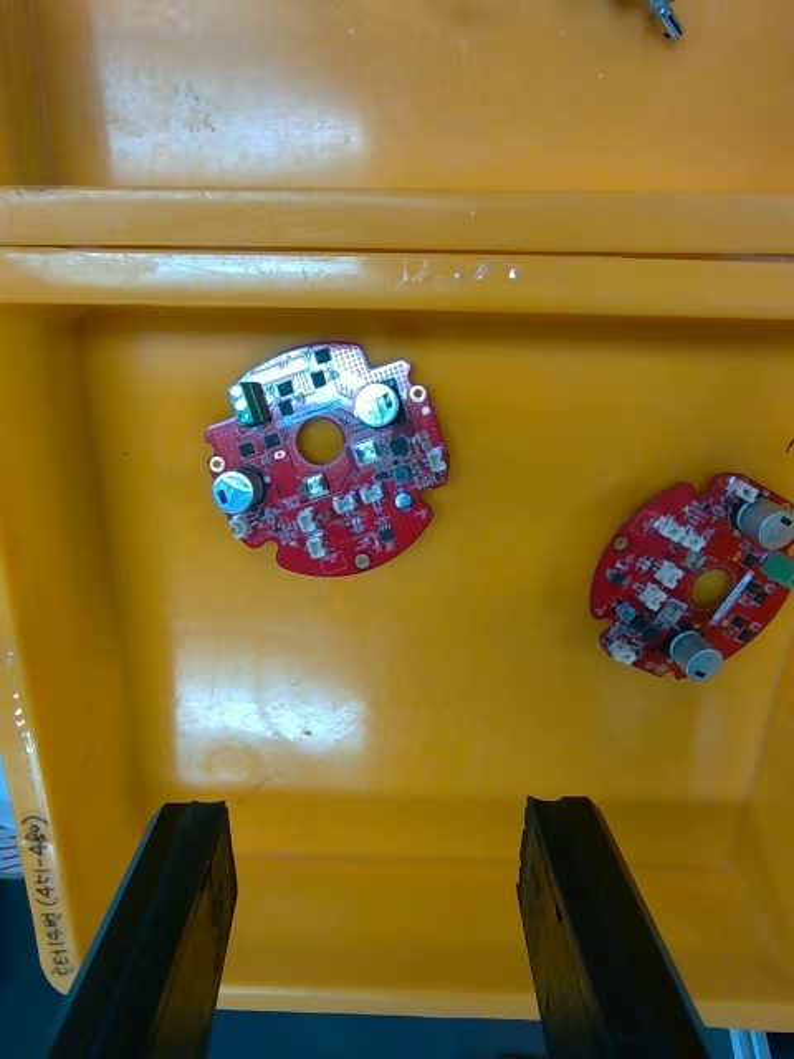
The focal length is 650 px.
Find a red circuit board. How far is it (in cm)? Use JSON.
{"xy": [707, 531], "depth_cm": 25.9}
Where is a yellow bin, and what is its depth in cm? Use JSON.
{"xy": [588, 267], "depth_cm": 18.0}
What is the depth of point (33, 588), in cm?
23.8
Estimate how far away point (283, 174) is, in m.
0.23
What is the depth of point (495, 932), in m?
0.30
